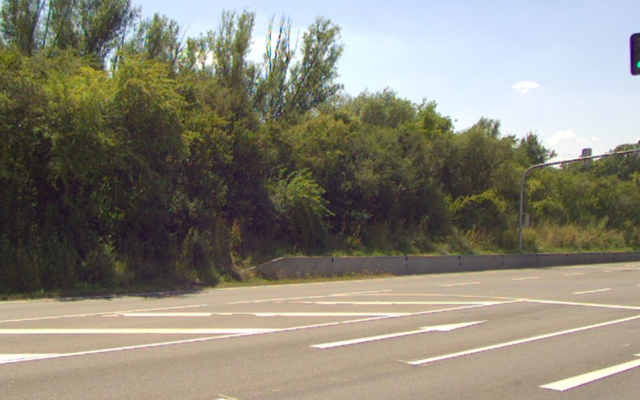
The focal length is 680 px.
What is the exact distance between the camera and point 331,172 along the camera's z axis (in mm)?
32721

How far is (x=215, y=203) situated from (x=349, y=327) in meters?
16.4

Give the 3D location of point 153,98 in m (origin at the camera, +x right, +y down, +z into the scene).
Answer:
(-5.07, -2.96, 20.42)

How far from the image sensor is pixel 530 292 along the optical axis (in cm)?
1835

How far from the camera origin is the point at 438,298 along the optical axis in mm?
16493

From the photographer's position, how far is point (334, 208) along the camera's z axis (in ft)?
106

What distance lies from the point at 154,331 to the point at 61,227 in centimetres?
1203

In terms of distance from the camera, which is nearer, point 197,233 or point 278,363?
point 278,363

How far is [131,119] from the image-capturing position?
21.5 m

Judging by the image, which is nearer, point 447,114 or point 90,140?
point 90,140

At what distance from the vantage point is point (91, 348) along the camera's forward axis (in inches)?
334

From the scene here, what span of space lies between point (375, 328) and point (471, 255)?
88.8ft

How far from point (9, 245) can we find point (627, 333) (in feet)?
52.0

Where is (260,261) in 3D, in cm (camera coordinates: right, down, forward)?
(-230, 223, 2552)

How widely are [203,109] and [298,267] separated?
7089 mm

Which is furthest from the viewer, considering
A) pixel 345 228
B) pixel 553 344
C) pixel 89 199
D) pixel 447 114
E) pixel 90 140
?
pixel 447 114

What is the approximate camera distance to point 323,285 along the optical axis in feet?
66.3

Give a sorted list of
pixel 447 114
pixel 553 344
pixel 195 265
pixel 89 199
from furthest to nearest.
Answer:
pixel 447 114
pixel 195 265
pixel 89 199
pixel 553 344

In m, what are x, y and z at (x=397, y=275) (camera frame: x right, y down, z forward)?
(2.88, 2.76, 26.13)

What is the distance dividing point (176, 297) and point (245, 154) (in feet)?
43.6

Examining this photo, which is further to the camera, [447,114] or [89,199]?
[447,114]

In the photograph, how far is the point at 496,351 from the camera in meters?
9.31

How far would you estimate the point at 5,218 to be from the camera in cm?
1936
